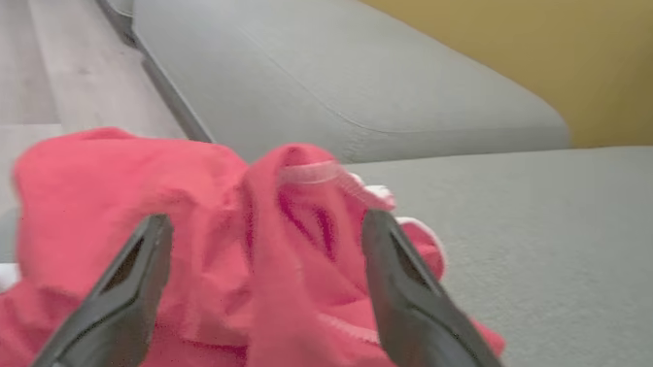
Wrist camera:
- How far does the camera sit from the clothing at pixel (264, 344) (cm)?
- It's about 15.6 cm away.
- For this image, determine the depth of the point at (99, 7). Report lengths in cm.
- 194.6 cm.
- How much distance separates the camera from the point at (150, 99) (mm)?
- 1328 mm or so.
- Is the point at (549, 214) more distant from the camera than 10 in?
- yes
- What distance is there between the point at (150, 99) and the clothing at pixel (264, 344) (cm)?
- Roughly 130.0 cm in a straight line.
